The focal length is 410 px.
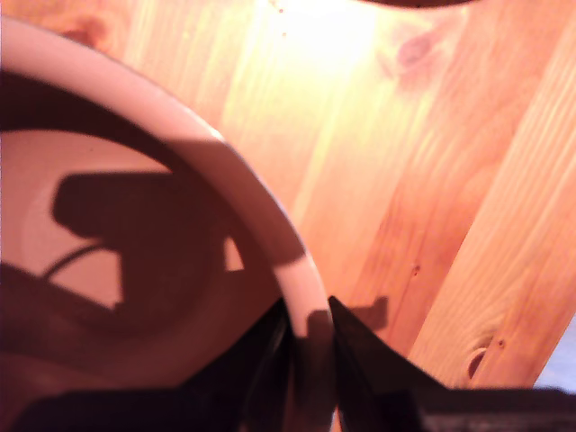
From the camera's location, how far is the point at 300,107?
0.352 feet

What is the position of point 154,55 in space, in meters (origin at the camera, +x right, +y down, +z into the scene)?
(-0.033, -0.039, 0.100)

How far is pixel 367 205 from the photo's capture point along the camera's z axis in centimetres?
11.8

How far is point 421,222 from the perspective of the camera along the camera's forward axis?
12.1 centimetres

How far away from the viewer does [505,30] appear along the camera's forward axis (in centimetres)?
10.8

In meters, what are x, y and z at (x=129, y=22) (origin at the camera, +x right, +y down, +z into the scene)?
(-0.039, -0.046, 0.098)

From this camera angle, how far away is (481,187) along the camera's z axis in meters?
0.120

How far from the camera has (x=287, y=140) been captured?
0.359 feet

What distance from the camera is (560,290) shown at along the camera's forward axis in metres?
0.133

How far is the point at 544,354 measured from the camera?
0.457ft

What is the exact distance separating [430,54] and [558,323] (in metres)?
0.099

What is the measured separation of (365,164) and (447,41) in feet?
0.123

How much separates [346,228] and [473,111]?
1.88 inches

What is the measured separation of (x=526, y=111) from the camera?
0.115 m

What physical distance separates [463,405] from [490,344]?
0.311 feet

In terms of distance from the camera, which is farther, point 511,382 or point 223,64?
point 511,382

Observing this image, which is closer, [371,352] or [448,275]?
[371,352]

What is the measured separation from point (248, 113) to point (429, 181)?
0.179ft

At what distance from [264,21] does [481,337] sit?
11.7 centimetres

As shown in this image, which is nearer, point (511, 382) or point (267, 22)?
point (267, 22)

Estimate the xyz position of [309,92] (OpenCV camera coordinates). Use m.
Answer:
(0.005, -0.032, 0.107)
